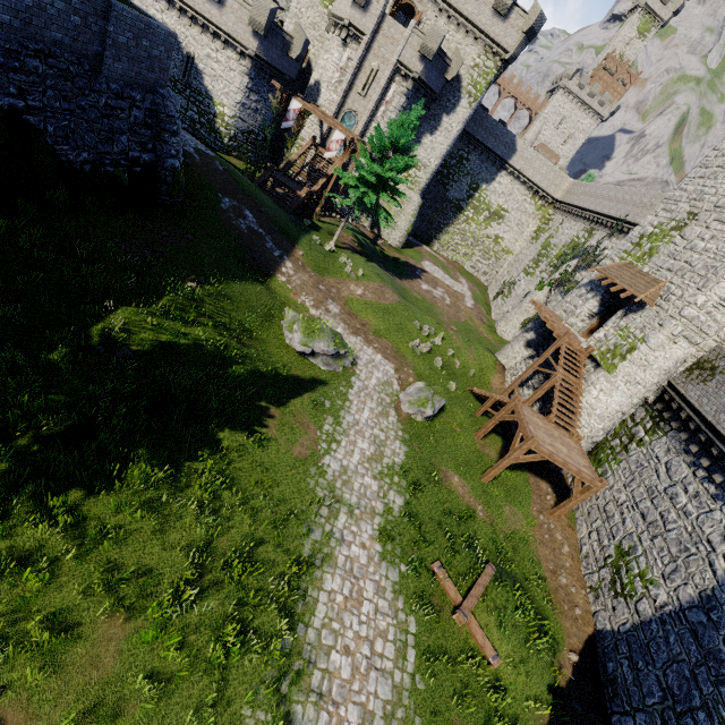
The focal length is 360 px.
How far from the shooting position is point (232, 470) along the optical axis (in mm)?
10727

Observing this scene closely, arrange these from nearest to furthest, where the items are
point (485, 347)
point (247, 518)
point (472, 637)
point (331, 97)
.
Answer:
point (247, 518) < point (472, 637) < point (485, 347) < point (331, 97)

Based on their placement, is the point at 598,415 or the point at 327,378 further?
the point at 598,415

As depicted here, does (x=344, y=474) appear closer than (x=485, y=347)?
Yes

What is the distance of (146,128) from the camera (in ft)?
48.1

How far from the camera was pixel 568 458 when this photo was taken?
16109mm

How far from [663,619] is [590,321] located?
1708cm

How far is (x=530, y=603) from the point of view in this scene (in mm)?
12875

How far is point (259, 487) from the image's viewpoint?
425 inches

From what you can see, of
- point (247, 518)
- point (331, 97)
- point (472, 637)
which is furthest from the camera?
point (331, 97)

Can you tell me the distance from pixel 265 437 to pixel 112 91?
1312 centimetres

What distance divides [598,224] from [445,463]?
3053 cm

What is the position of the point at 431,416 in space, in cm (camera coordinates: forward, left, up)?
(1866, -353, -277)

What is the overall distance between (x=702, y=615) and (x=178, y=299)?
19.7 meters

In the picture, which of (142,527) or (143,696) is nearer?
(143,696)

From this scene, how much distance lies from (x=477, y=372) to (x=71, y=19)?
2528 cm

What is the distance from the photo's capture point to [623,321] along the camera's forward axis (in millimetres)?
20062

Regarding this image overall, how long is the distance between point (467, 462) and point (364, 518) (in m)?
7.37

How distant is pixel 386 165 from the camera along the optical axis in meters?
25.2

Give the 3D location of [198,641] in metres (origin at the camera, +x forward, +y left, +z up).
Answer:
(7.48, 3.38, -5.76)

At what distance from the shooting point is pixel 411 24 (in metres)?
30.4

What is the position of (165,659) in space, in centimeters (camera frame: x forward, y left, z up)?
(691, 375, -567)

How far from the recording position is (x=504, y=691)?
9.87 m
